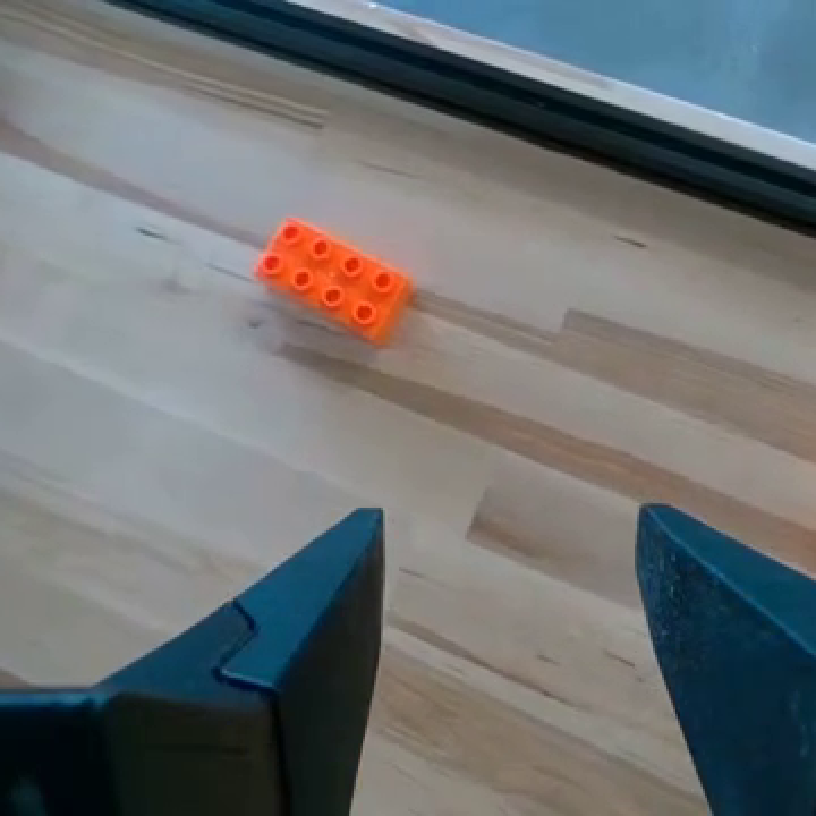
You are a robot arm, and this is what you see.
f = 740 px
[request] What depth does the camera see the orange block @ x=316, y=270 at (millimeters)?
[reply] 326 millimeters
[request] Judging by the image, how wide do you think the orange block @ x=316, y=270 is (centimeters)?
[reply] 3.1 centimeters
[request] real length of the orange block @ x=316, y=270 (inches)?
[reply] 2.6 inches
